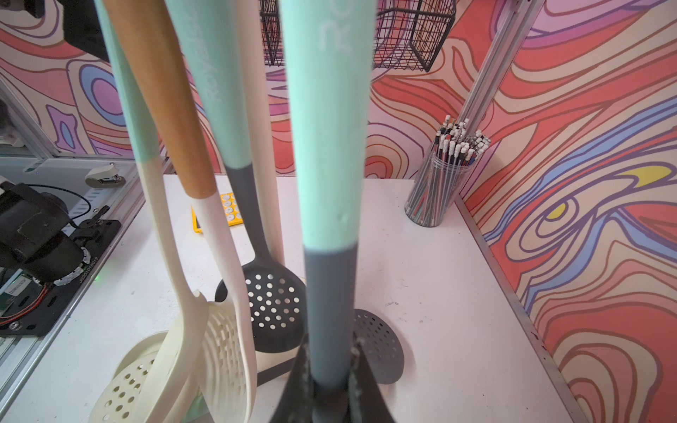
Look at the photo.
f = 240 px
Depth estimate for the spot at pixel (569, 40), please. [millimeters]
363 millimeters
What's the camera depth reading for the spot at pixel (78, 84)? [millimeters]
485 millimeters
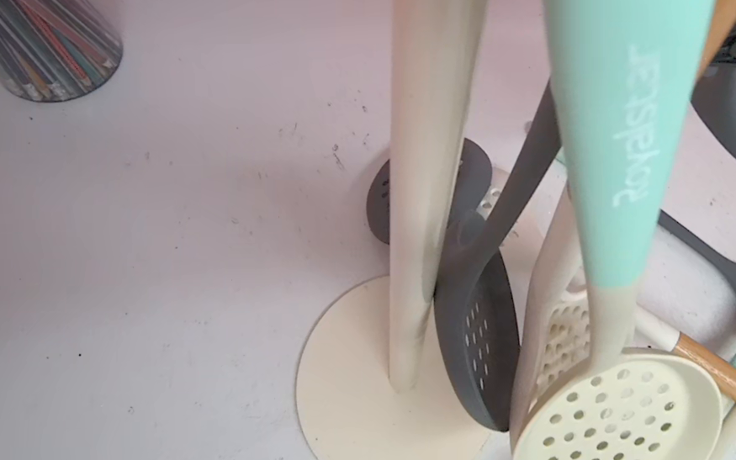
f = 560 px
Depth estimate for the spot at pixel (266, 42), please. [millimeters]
531 millimeters
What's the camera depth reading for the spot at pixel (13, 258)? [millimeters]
461 millimeters
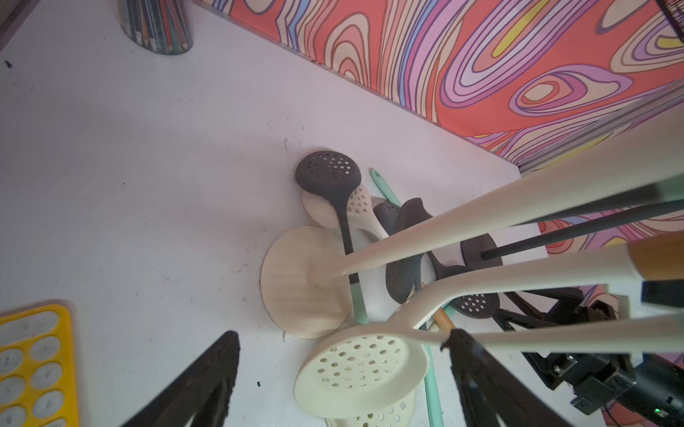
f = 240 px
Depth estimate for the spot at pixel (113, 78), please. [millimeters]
293 millimeters
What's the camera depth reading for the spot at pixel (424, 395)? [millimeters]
351 millimeters
